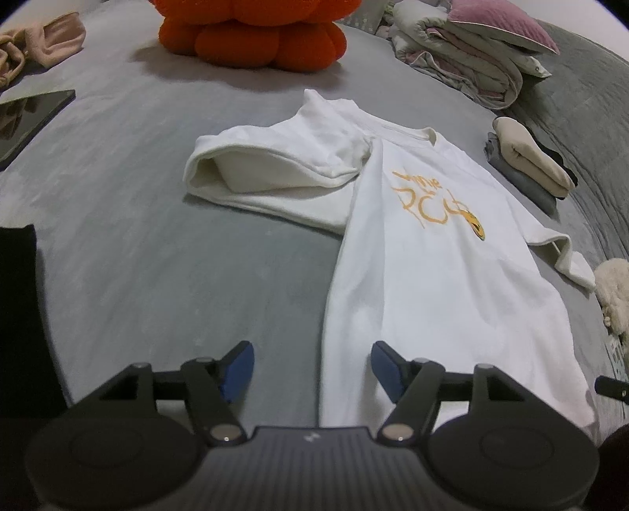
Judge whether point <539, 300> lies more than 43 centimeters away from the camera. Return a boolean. false
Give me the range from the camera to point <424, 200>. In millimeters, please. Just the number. 289
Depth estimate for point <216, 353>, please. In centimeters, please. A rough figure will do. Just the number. 15
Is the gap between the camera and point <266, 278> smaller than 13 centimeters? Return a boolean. false
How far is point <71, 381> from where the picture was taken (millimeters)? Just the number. 114
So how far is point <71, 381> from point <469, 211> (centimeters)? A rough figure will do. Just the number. 41
